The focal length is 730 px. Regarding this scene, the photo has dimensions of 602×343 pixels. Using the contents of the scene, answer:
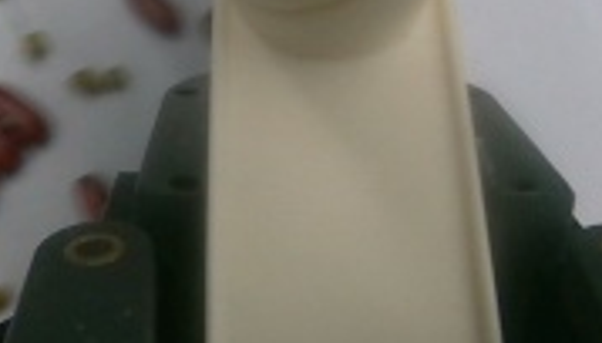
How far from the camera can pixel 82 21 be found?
144 millimetres

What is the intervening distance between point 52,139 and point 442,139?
77 mm

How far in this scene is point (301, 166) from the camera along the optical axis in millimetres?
83

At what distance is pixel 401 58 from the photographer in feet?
0.300

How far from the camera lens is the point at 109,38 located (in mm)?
145

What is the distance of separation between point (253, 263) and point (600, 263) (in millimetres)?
34

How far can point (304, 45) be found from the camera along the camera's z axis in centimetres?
9.1

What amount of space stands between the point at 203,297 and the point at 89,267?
1.3 cm

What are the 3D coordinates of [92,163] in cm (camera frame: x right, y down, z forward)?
(-3.9, -0.2, 13.3)

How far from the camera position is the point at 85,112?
0.137 m

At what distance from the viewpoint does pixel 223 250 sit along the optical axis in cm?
7.7

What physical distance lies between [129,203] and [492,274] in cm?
4.2

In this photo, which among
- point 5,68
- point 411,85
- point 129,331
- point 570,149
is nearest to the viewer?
point 129,331

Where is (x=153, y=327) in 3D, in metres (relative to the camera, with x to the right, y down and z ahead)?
(-0.013, 0.013, 0.062)

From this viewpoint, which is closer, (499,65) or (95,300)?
(95,300)

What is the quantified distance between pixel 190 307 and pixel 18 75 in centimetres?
7.8

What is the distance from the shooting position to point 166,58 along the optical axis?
0.148 m

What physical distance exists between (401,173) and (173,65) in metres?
0.078

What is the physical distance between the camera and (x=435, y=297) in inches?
2.94

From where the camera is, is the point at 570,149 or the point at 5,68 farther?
the point at 570,149

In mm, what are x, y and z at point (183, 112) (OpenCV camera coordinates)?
(-16, -8, 96)

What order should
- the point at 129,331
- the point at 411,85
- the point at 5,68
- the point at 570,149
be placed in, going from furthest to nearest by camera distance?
the point at 570,149, the point at 5,68, the point at 411,85, the point at 129,331

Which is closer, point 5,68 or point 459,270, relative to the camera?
point 459,270
